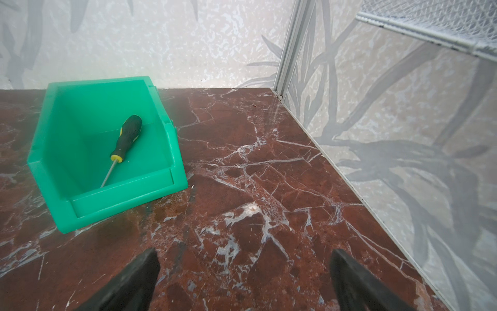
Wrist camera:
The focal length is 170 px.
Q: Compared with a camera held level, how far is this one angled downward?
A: 44°.
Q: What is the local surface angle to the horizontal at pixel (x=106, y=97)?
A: 90°.
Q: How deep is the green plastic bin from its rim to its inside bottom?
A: 8 centimetres.
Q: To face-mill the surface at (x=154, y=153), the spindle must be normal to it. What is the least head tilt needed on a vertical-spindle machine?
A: 2°.
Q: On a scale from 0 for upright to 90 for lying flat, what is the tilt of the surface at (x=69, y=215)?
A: 38°.
